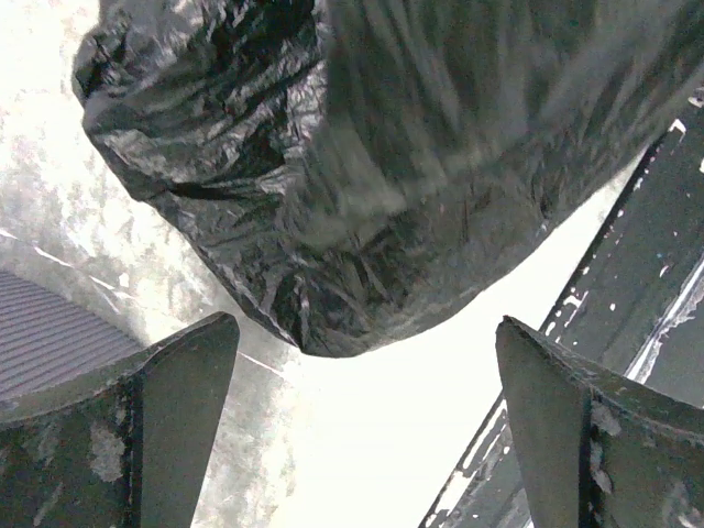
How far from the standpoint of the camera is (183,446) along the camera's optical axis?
0.11 m

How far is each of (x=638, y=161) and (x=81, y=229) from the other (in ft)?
1.16

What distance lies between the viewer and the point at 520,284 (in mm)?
296

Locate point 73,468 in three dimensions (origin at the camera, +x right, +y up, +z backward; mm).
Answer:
(-42, -31, -74)

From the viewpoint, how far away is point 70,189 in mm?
316

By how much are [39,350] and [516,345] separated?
10.17 inches

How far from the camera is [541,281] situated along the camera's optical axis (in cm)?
29.5

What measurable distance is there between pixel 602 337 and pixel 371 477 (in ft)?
0.60

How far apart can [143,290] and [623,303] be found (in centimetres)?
31.1

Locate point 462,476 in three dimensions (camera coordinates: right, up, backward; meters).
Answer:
(0.076, -0.147, -0.321)

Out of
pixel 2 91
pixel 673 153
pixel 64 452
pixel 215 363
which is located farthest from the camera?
pixel 2 91

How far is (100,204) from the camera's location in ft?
1.03

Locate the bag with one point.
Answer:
[359, 165]

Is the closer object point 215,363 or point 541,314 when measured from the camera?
point 215,363

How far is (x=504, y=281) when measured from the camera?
11.69 inches

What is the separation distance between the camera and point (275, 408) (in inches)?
12.87

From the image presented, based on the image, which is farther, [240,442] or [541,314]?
[240,442]

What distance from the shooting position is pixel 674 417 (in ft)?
0.23
